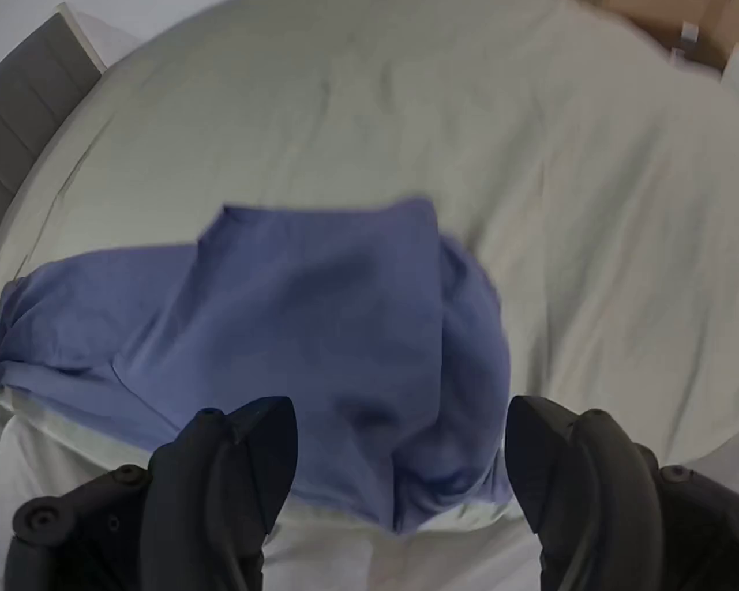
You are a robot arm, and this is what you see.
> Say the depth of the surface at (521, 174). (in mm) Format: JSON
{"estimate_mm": 216}
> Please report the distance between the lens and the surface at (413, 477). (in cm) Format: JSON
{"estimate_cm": 15.2}
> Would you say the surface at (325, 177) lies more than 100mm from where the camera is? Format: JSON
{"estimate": true}
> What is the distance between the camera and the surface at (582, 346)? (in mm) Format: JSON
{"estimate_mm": 163}
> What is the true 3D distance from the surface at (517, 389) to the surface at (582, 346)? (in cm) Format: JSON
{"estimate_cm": 4.8}
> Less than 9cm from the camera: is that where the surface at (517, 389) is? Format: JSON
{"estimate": false}
